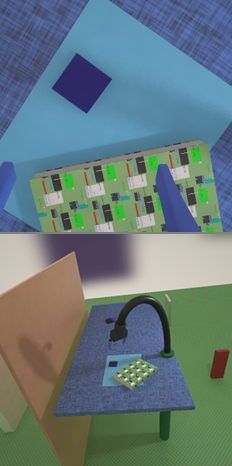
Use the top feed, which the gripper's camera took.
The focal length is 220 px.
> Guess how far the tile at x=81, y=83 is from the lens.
10.9 inches
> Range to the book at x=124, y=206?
11.4 inches
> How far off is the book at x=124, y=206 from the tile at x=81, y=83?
6.4 inches
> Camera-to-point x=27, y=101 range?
11.2 inches
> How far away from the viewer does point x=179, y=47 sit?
11.1 inches
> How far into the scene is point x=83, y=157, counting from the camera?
11.8 inches
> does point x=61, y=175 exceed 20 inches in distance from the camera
No
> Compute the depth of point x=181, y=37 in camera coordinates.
11.0 inches
